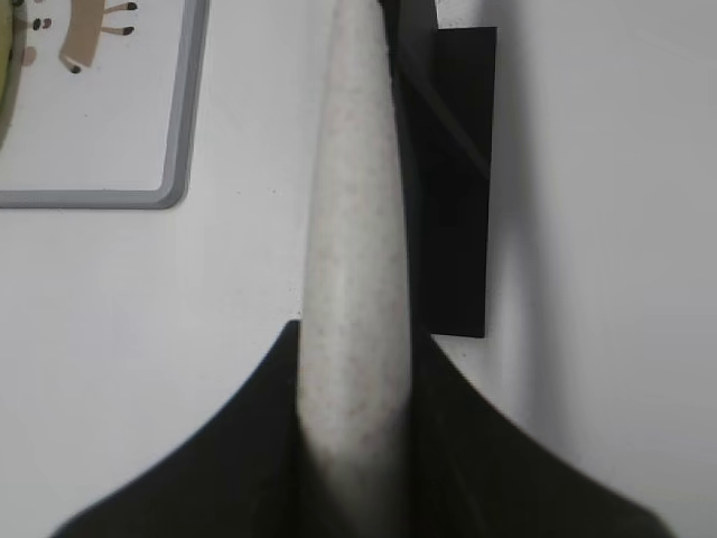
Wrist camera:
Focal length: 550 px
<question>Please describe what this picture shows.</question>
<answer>A long, pale grey, blurred object extends through the centre of the view between dark gripper parts, above a pale surface with a black rectangular object and the corner of a grey-rimmed white tray or board.</answer>
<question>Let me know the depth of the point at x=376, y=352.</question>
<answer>8.8 centimeters</answer>
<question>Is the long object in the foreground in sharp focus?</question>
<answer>No, it appears blurry.</answer>
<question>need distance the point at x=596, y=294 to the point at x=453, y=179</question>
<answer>8.4 centimeters</answer>
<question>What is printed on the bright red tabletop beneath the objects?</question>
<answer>The surface beneath the objects is white or pale grey, not bright red.</answer>
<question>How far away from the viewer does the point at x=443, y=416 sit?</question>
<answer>8.0 centimeters</answer>
